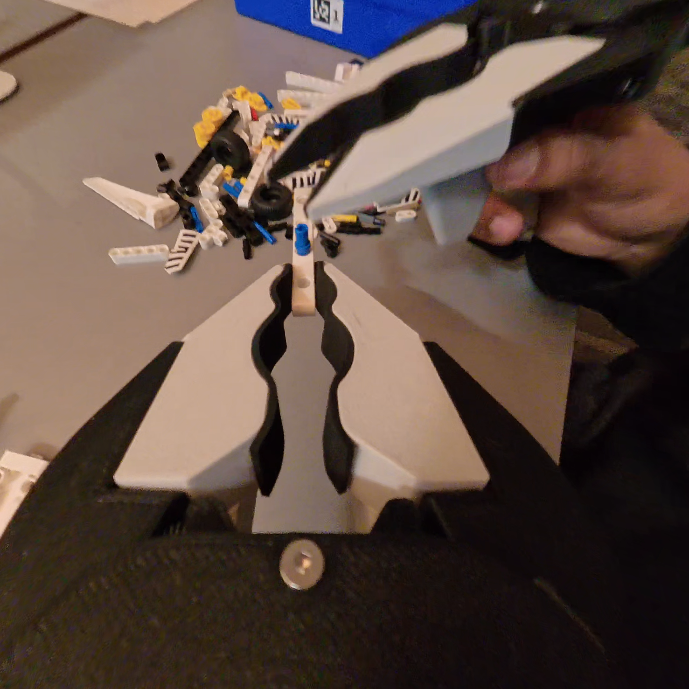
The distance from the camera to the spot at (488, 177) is 0.142 meters.
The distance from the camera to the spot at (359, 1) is 0.341 meters.
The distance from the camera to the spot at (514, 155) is 0.134 meters.
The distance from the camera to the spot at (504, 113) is 0.106 meters.
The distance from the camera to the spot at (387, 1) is 0.330 meters.
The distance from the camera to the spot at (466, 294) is 0.256 meters.
